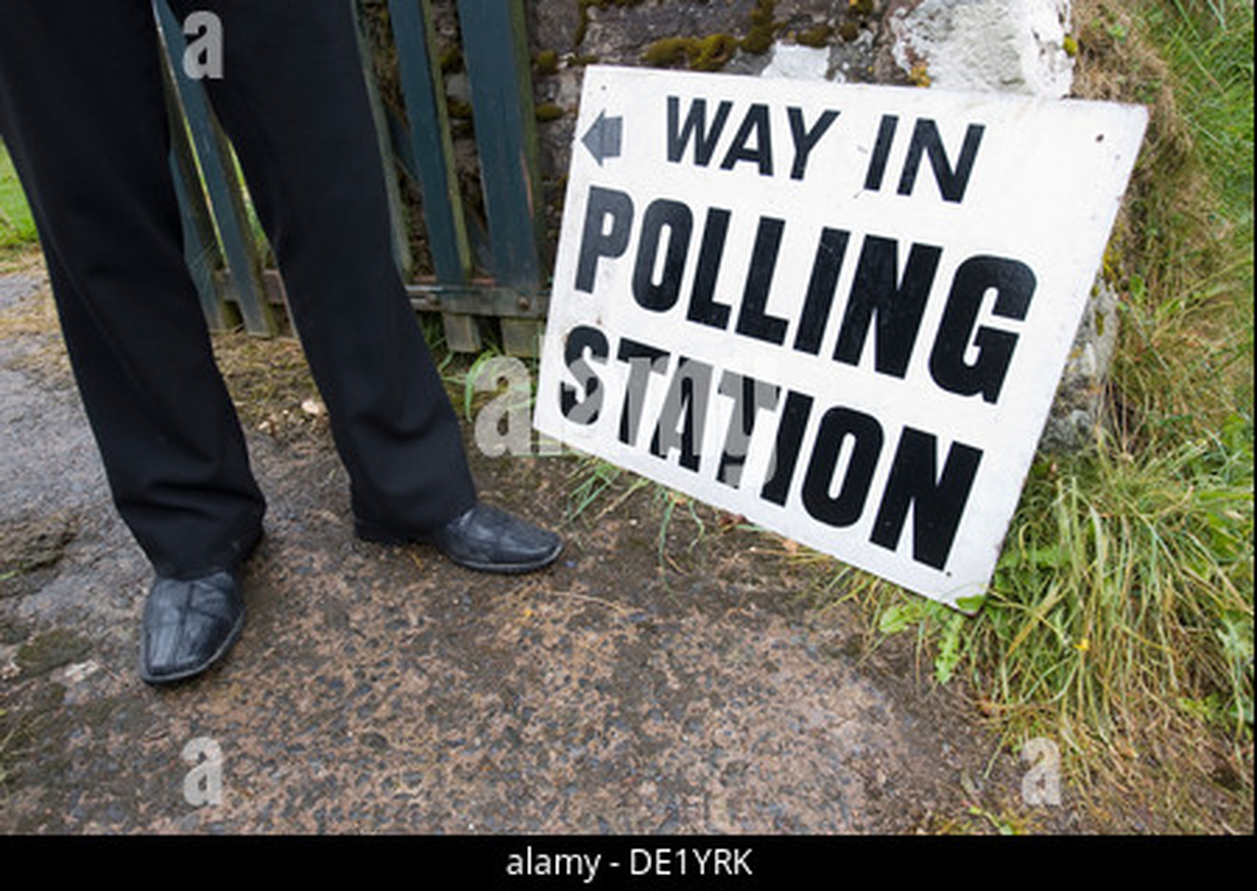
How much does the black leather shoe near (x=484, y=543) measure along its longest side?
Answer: 1 ft
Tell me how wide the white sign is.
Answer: 2 ft
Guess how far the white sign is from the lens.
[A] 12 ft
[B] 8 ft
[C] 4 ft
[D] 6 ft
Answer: C
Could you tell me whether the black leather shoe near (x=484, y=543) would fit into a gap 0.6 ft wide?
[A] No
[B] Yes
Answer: B
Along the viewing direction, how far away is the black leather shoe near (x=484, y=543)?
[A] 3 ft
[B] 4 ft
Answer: B
